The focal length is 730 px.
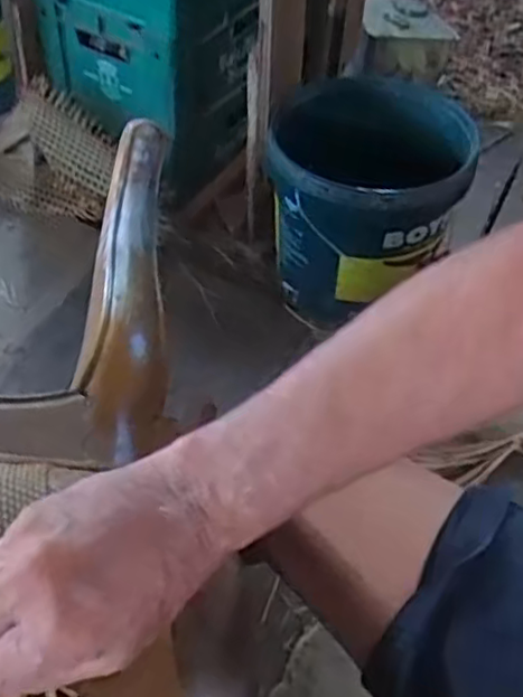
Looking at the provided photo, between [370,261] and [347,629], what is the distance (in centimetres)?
63.8

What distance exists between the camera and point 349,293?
1.14 m

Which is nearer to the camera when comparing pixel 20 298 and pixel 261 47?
pixel 261 47

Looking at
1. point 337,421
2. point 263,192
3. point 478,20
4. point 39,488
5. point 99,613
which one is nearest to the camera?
point 99,613

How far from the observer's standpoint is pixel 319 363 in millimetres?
360

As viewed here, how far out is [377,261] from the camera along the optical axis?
1086 mm

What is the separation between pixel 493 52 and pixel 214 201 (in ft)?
3.95

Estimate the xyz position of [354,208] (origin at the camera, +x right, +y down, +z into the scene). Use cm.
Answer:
(12.8, -19.4, 101.1)

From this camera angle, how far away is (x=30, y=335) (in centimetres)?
118.8

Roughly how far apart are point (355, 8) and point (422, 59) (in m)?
0.32

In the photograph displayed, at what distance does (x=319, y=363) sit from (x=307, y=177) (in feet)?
2.33

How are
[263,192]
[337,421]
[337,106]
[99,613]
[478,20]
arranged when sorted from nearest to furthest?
1. [99,613]
2. [337,421]
3. [337,106]
4. [263,192]
5. [478,20]

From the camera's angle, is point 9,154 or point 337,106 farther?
point 9,154

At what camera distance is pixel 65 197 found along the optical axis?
135.2cm

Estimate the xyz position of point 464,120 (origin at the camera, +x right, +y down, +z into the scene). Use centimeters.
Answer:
(31.8, -36.0, 115.0)

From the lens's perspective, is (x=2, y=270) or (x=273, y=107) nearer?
(x=273, y=107)

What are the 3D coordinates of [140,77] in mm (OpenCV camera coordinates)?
(-209, -470, 1218)

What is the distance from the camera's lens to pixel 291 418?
13.80 inches

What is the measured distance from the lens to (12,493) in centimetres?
43.3

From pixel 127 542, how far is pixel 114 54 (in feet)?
3.51

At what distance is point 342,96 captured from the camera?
1.12m

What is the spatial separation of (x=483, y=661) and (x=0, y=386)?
900 millimetres

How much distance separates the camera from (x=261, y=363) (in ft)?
3.90
